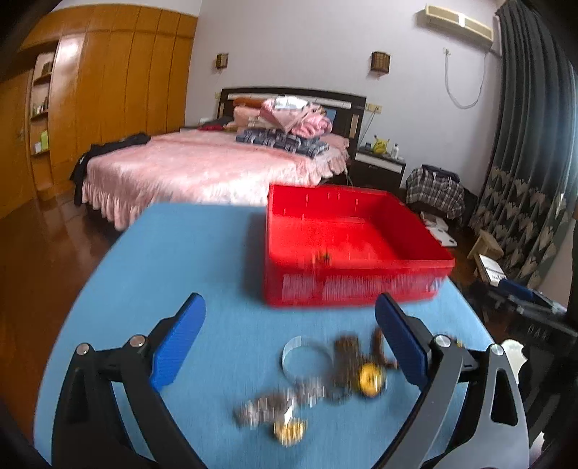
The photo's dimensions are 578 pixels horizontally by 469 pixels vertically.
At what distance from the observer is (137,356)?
54mm

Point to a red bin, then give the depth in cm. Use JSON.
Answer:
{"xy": [354, 249], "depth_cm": 35.9}

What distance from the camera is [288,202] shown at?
0.414 meters

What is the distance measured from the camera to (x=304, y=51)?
1.929 meters

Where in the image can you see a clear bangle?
(303,355)

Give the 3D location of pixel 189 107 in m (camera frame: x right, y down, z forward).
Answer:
(-1.657, -2.130, 2.917)

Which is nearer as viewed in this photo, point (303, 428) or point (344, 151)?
point (303, 428)

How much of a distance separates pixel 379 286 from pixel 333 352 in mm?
90

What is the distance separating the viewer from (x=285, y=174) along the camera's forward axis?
3.527 ft

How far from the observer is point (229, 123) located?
7.473 feet

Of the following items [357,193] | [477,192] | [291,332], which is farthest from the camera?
[477,192]

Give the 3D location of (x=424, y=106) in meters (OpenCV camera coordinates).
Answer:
(1.392, -1.363, 1.710)

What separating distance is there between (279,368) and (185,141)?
1.709 metres

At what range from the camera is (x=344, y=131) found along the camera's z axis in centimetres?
215.9

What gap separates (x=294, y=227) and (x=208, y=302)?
217 millimetres

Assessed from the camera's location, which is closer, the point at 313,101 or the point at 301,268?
the point at 301,268

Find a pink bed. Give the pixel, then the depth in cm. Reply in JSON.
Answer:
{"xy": [202, 170], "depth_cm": 79.1}

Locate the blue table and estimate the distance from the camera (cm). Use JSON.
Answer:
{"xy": [181, 260], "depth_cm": 28.6}

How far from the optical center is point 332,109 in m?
2.115

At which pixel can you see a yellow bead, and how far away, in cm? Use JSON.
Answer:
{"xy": [369, 379], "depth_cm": 16.4}

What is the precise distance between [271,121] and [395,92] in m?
1.519

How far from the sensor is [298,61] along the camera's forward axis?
6.619 feet
